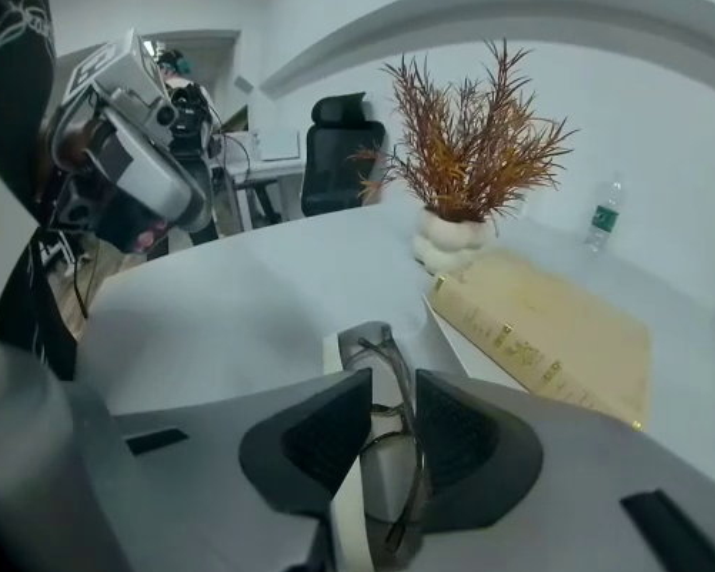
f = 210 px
Figure out whether pixel (x=531, y=246) or pixel (x=286, y=368) is nearer the camera.
Pixel (x=286, y=368)
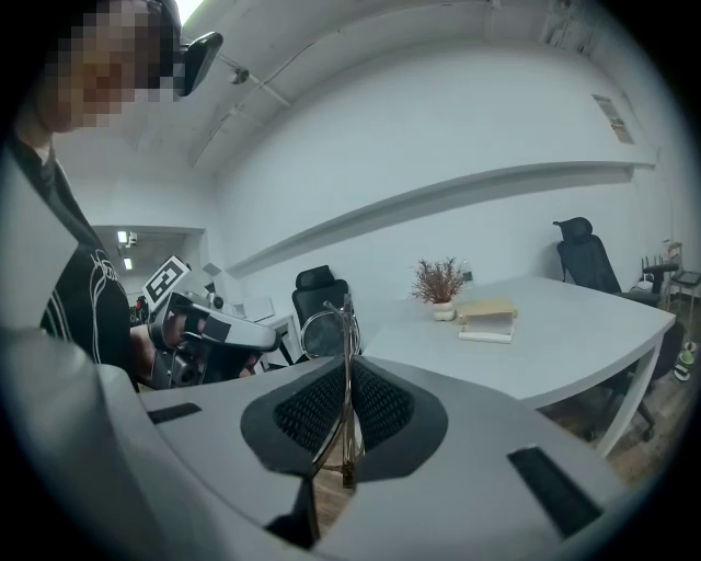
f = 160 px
Figure out whether pixel (x=338, y=300) or pixel (x=438, y=196) is nearer the camera.
Pixel (x=438, y=196)
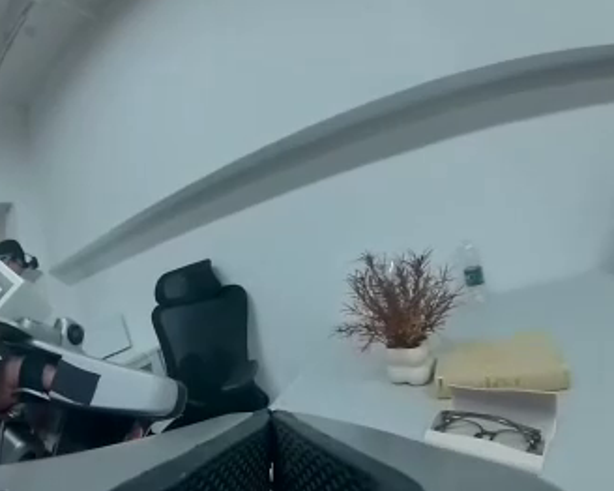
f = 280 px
Figure out whether pixel (x=156, y=182) or pixel (x=392, y=420) is nearer the camera.
Pixel (x=392, y=420)
